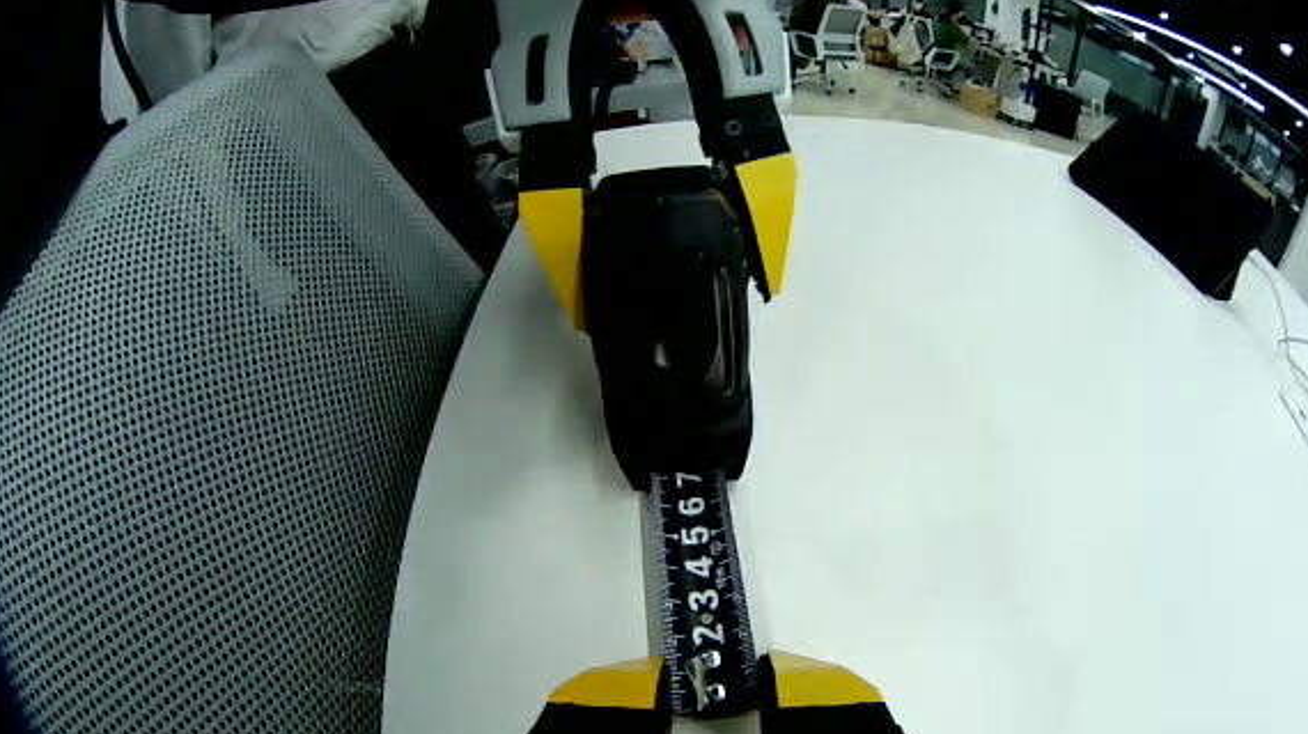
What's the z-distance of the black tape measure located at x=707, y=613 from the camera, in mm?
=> Roughly 124 mm.
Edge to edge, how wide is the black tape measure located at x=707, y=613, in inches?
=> Somewhere near 0.9 in.
